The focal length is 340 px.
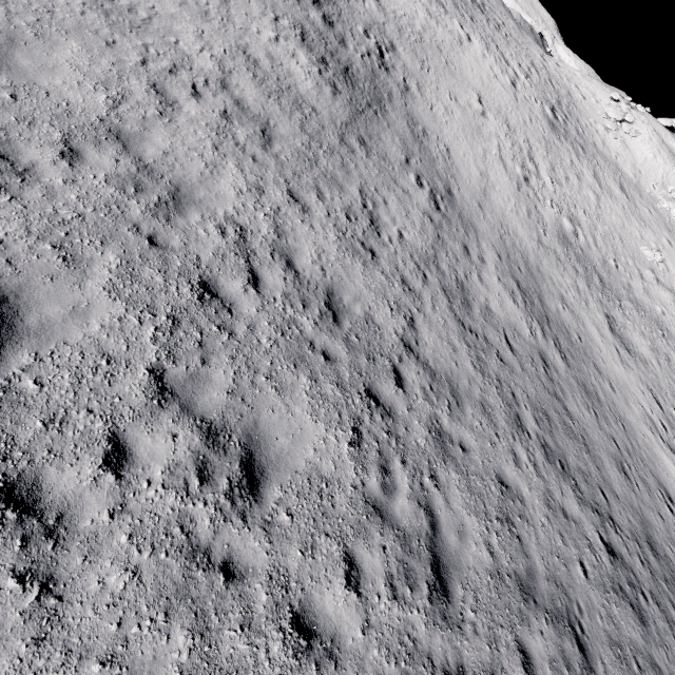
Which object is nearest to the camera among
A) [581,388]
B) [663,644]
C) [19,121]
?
[19,121]

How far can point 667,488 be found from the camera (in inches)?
505

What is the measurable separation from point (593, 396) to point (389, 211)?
10.8 metres

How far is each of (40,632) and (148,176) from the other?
7.54 meters

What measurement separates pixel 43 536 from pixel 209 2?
14839 mm

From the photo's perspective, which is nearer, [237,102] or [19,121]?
[19,121]

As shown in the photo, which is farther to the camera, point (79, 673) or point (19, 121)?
point (19, 121)

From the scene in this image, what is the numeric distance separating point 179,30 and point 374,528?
13.9 meters

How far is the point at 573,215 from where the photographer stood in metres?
21.6

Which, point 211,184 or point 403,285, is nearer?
point 211,184

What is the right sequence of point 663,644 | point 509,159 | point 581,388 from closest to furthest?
point 663,644 → point 581,388 → point 509,159

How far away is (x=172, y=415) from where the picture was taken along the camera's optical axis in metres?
5.33

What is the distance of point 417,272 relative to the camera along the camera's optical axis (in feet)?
35.5

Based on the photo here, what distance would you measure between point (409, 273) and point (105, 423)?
8.62 meters

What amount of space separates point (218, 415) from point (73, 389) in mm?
2053

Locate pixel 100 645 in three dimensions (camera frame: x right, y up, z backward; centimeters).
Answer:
(-269, -351, -384)

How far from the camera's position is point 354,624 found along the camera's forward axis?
5.24m

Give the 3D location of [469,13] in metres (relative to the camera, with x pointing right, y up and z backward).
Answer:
(10.60, 25.96, -27.02)

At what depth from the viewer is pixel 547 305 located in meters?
15.1

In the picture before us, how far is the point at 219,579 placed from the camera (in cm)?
466

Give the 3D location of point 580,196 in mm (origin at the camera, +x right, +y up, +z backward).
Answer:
(16815, 9739, -23344)

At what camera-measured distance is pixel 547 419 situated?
35.7 ft

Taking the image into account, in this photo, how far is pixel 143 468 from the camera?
15.8 ft
